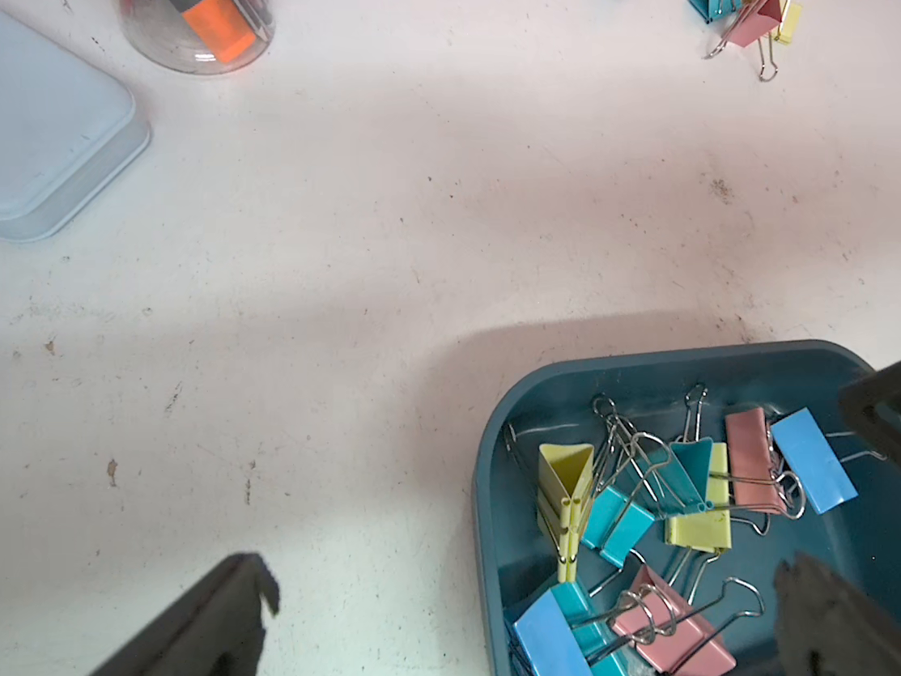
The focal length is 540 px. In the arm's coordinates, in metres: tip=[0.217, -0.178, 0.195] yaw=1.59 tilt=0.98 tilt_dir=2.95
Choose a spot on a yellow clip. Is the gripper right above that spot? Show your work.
Yellow clip: pixel (700, 533)
Spot straight below the gripper: (396, 586)
Offset right in the image ≈ 0.157 m
Offset up in the image ≈ 0.023 m
Image right, in the arm's axes = (cos(yaw), sin(yaw)) = (cos(1.59), sin(1.59)) = (-0.019, 1.000)
Image up, in the arm's axes = (-sin(yaw), cos(yaw)) = (-1.000, -0.019)
Move = offset right × image right + offset up × image up = 0.157 × (-0.019, 1.000) + 0.023 × (-1.000, -0.019) = (-0.026, 0.157) m
Target = tip + move = (0.217, -0.178) + (-0.026, 0.157) = (0.191, -0.021) m
Distance to move = √((-0.026)² + 0.157²) = 0.159 m
Lined up (within 0.02 m)? 0.159 ≥ 0.02, so no
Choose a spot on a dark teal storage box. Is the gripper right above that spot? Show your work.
Dark teal storage box: pixel (883, 537)
Spot straight below the gripper: (396, 586)
Offset right in the image ≈ 0.266 m
Offset up in the image ≈ 0.022 m
Image right, in the arm's axes = (cos(yaw), sin(yaw)) = (cos(1.59), sin(1.59)) = (-0.019, 1.000)
Image up, in the arm's axes = (-sin(yaw), cos(yaw)) = (-1.000, -0.019)
Move = offset right × image right + offset up × image up = 0.266 × (-0.019, 1.000) + 0.022 × (-1.000, -0.019) = (-0.027, 0.266) m
Target = tip + move = (0.217, -0.178) + (-0.027, 0.266) = (0.190, 0.088) m
Distance to move = √((-0.027)² + 0.266²) = 0.267 m
Lined up (within 0.02 m)? 0.267 ≥ 0.02, so no
